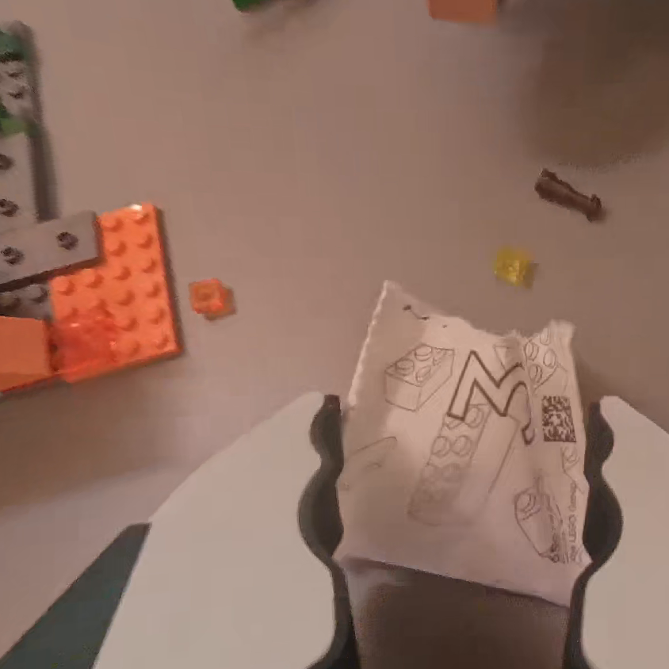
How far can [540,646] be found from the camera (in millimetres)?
133

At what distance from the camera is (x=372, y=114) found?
20.8 cm

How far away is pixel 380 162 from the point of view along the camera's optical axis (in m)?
0.200

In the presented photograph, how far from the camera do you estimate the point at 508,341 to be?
0.141 meters

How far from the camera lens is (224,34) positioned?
0.235 metres

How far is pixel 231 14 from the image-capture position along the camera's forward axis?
23.7cm

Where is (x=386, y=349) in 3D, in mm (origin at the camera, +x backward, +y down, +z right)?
(-146, 4, 13)

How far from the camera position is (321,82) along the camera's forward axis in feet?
0.713

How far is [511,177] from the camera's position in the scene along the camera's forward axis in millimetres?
187

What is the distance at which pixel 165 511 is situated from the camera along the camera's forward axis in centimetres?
9.6
